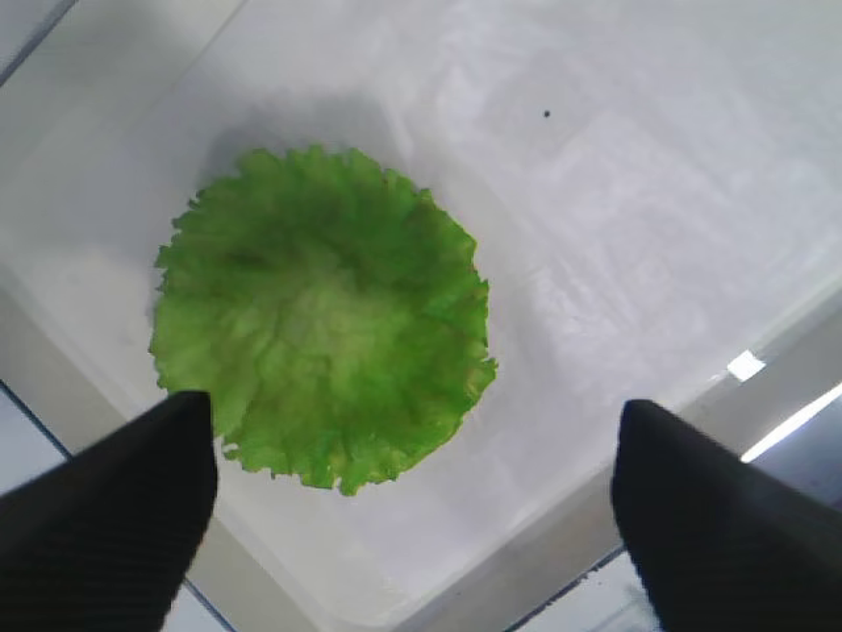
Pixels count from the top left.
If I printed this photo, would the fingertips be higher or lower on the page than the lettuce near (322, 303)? Lower
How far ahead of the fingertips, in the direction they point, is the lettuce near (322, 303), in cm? 10 cm
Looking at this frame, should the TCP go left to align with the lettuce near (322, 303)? Yep
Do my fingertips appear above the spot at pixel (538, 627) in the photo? Yep
